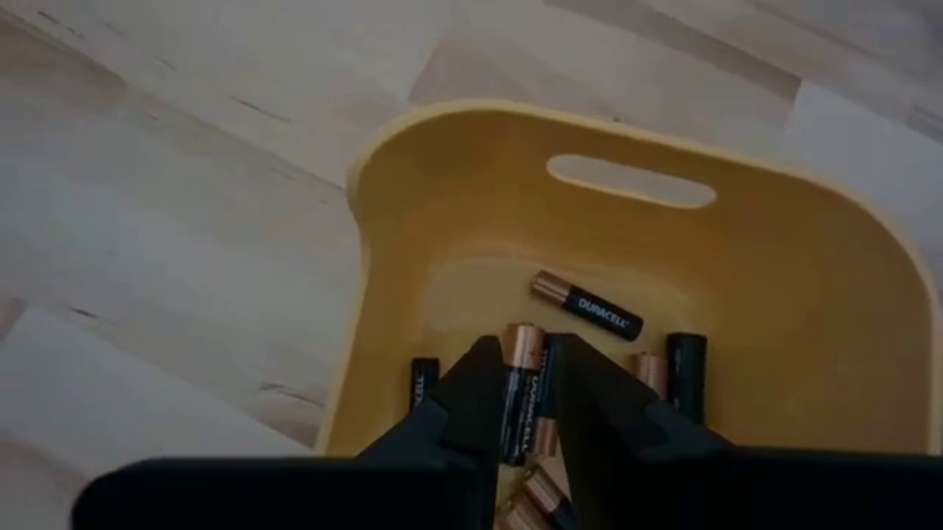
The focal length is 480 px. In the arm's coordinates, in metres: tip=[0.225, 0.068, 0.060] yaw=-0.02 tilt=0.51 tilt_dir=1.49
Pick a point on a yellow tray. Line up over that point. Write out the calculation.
Yellow tray: at (441, 175)
Going straight down, the gripper lands at: (496, 345)
Offset right in the image ≈ -0.020 m
Offset up in the image ≈ 0.051 m
Image right, in the arm's axes = (cos(yaw), sin(yaw)) = (cos(-0.02), sin(-0.02)) = (1.000, -0.020)
Image up, in the arm's axes = (-sin(yaw), cos(yaw)) = (0.020, 1.000)
Move = offset right * image right + offset up * image up = -0.020 * (1.000, -0.020) + 0.051 * (0.020, 1.000) = (-0.019, 0.051) m
Goal = tip + move = (0.225, 0.068) + (-0.019, 0.051) = (0.206, 0.119) m
Distance to move = sqrt((-0.019)^2 + 0.051^2) = 0.054 m
Lined up already (within 0.02 m)? 0.054 >= 0.02, so no
